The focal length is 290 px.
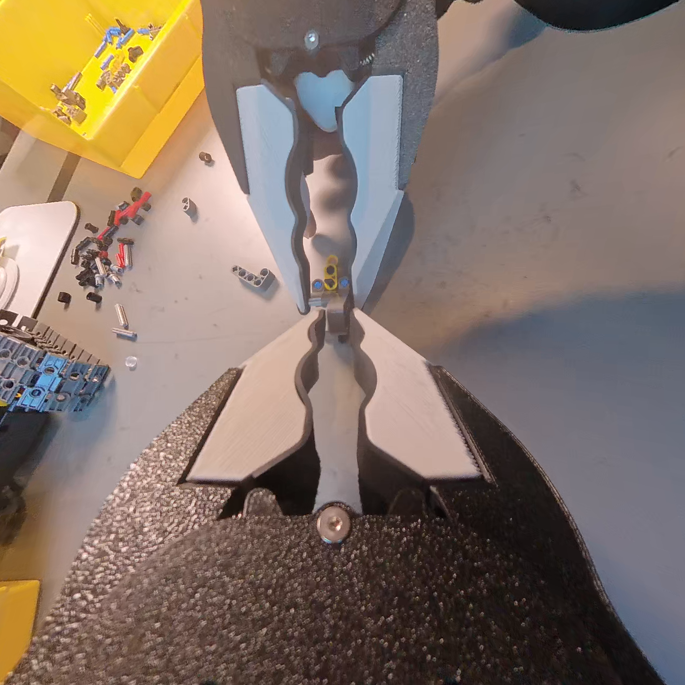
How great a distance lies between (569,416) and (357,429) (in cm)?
10.0

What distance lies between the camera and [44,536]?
20.2 centimetres

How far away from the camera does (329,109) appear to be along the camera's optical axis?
138mm

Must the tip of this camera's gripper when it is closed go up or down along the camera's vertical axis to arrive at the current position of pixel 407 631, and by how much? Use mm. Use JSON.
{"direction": "down", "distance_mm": 55}

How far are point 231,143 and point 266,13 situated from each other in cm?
4.5

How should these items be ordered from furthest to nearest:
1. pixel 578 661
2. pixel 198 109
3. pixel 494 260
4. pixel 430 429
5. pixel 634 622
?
1. pixel 198 109
2. pixel 494 260
3. pixel 634 622
4. pixel 430 429
5. pixel 578 661

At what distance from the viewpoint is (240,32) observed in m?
0.111

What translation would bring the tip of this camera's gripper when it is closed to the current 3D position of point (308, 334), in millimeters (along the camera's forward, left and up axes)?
(-39, 14, -11)

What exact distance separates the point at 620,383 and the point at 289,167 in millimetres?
178

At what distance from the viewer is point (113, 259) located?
0.266 meters

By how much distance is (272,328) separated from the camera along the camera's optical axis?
0.633 feet

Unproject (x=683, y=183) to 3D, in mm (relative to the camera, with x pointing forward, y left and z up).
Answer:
(141, -167, 78)

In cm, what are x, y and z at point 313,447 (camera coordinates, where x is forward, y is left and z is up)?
(8.1, 0.8, -3.0)

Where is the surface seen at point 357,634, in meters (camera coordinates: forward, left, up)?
(0.040, -0.002, -0.041)

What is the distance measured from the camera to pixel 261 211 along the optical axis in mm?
139

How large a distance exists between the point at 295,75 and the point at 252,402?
0.142 m

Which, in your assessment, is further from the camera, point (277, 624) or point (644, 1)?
point (644, 1)

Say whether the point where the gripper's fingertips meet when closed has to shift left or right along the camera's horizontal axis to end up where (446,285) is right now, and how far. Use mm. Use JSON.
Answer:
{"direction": "right", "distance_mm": 59}

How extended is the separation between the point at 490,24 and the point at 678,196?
0.582 ft

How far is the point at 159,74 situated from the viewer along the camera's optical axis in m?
0.247

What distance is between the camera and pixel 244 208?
0.231 m

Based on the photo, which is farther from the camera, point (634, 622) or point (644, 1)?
point (644, 1)

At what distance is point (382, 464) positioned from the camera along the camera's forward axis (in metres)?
0.070

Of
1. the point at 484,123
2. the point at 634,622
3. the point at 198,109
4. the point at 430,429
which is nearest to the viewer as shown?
the point at 430,429

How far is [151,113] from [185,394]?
252mm

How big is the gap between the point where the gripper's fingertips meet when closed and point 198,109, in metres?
0.298

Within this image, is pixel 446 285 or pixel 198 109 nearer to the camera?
pixel 446 285
